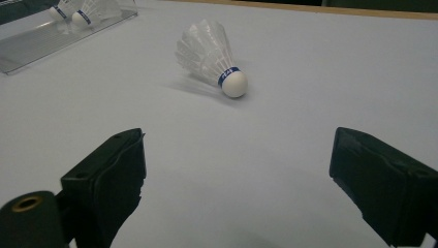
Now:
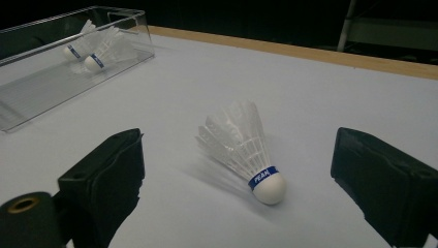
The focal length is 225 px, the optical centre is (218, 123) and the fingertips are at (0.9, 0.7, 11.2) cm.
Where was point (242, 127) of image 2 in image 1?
[211, 38]
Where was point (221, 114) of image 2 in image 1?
[194, 28]
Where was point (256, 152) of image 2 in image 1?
[223, 57]
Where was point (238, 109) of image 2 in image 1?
[207, 25]
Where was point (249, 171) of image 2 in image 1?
[218, 72]
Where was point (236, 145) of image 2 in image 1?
[207, 52]
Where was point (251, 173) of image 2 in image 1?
[219, 73]
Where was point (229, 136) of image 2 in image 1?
[201, 45]
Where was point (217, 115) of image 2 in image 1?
[190, 29]
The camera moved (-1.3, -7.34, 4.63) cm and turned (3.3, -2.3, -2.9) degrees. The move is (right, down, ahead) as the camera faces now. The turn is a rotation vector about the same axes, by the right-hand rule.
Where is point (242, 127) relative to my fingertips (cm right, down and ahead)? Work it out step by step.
Match in image 1: (211, 38)
Lens distortion: small
Corrected for the turn = (211, 38) rotated by (-3.3, 2.3, 2.9) degrees = (224, 52)
Disparity in y = 52 - 127 = -75 px
Pixels from centre = 52 - 123 = -71 px
Depth = (focal length * move down - pixels from centre * move ahead) / disparity = (225 * (-7.34) - (-71) * 4.63) / (-75) = (-1651.5 - (-328.73)) / (-75) = -1322.77 / (-75) = 17.6 cm
Right of the camera = (x - centre x) * depth / focal length = (242 - 218) * 17.6 / 225 = 1.9 cm
Down from the camera = (y - centre y) * depth / focal length = (127 - 123) * 17.6 / 225 = 0.3 cm
Offset = (right, down, depth) - fingertips = (1.9, 0.3, 17.6) - (0.9, 0.7, 11.2) = (1.0, -0.4, 6.4) cm
If I closed now, would that point be between the fingertips? no
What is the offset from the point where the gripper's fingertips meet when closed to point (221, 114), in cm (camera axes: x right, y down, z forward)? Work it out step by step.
Match in image 1: (194, 28)
Lens distortion: small
Corrected for the turn = (194, 28) rotated by (-3.3, 2.3, 2.9) degrees = (208, 42)
Disparity in y = 42 - 114 = -72 px
Pixels from centre = 42 - 123 = -81 px
Depth = (focal length * move down - pixels from centre * move ahead) / disparity = (225 * (-7.34) - (-81) * 4.63) / (-72) = (-1651.5 - (-375.03)) / (-72) = -1276.47 / (-72) = 17.7 cm
Right of the camera = (x - centre x) * depth / focal length = (221 - 218) * 17.7 / 225 = 0.2 cm
Down from the camera = (y - centre y) * depth / focal length = (114 - 123) * 17.7 / 225 = -0.7 cm
Offset = (right, down, depth) - fingertips = (0.2, -0.7, 17.7) - (0.9, 0.7, 11.2) = (-0.7, -1.4, 6.5) cm
If I closed now, would that point be between the fingertips? no
